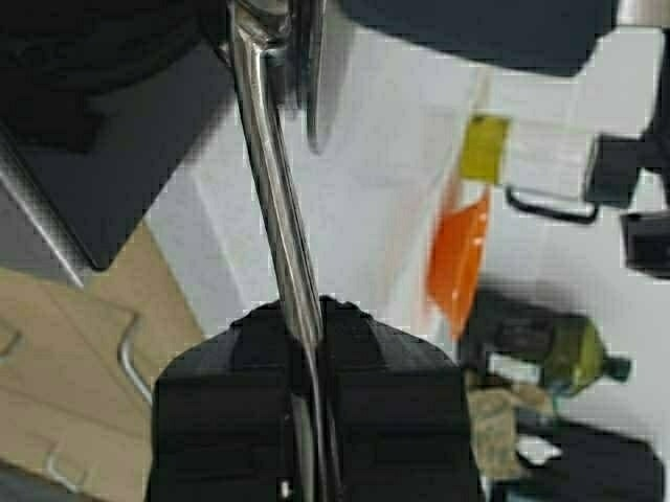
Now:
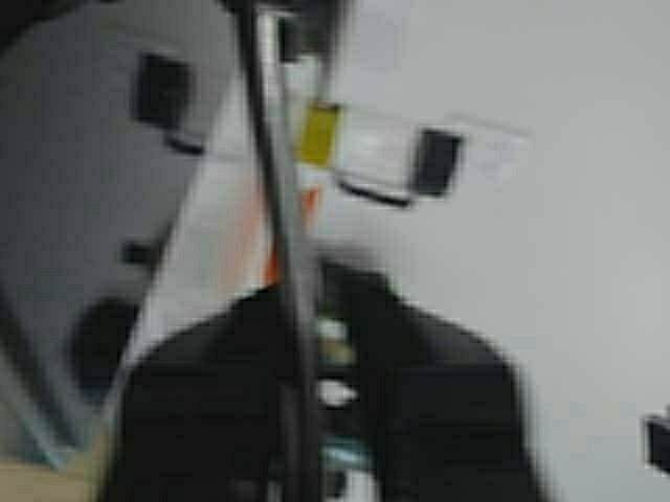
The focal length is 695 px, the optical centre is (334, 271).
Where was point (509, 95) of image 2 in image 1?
out of view
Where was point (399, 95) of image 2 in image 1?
[580, 114]
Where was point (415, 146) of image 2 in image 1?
[589, 155]
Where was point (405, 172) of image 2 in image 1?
[580, 183]
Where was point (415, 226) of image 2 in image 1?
[616, 261]
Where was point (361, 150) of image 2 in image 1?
[530, 163]
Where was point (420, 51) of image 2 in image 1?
[598, 62]
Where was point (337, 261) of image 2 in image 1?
[534, 305]
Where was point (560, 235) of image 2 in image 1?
out of view
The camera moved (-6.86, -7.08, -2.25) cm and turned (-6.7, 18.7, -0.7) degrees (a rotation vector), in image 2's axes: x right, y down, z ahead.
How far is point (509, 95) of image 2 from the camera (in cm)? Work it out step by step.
In image 1: out of view, so can't triangulate
Estimated depth ≈ 94.3 cm
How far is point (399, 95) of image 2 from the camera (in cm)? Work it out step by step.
In image 1: (580, 114)
Lens distortion: small
Without the rotation = (580, 114) rotated by (6.7, -18.7, 0.7) degrees = (350, 39)
Parallax in y = 39 − 95 = -56 px
Pixels from centre = 39 − 271 = -232 px
Depth = (focal length × move down − pixels from centre × move ahead) / parallax = (695 × (-7.08) − (-232) × (-2.25)) / (-56) = (-4920.6 − 522) / (-56) = -5442.6 / (-56) = 97.2 cm
